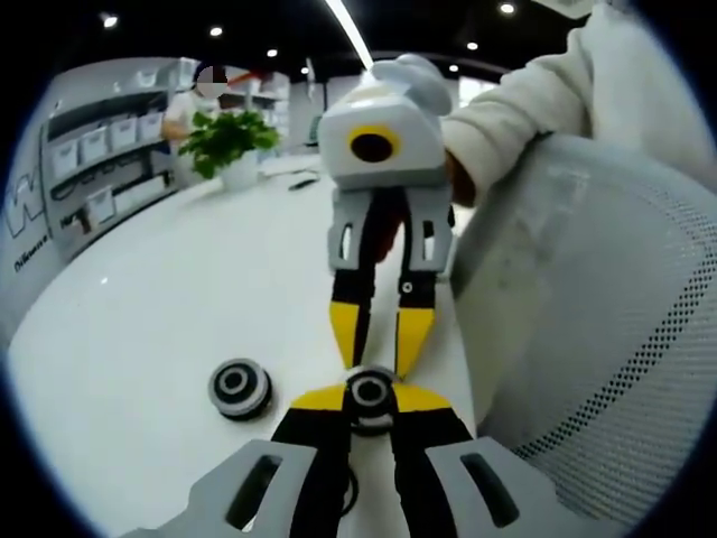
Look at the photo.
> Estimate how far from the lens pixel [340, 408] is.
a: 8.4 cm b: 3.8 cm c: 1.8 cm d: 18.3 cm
a
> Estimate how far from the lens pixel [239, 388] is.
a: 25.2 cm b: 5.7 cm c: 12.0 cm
c
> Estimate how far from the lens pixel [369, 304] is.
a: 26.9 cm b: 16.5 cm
b
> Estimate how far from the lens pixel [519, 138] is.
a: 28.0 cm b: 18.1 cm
b
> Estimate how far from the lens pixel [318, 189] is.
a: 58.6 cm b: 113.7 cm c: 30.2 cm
a
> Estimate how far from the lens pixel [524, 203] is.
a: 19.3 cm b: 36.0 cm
a
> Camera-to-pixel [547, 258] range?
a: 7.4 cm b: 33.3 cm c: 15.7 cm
c
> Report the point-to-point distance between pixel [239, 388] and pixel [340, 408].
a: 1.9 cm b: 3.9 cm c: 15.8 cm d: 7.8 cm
d
